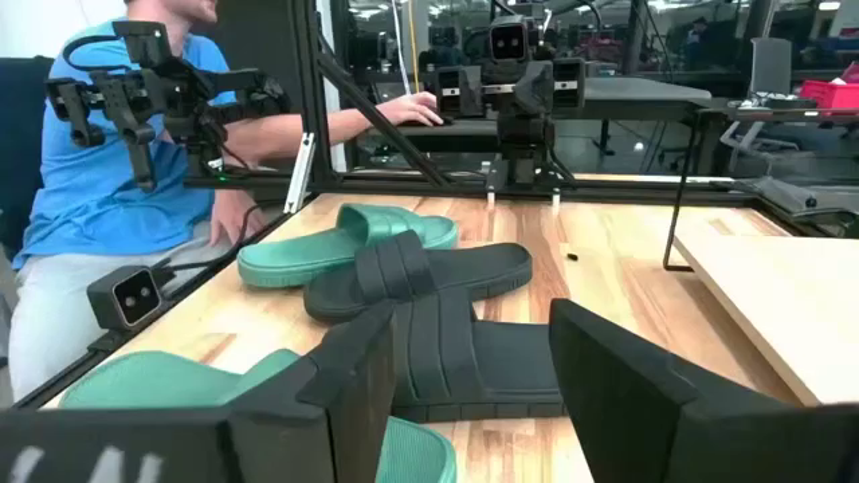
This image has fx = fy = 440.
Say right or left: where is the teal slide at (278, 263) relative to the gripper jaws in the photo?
left
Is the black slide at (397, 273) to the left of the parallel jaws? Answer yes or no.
Yes
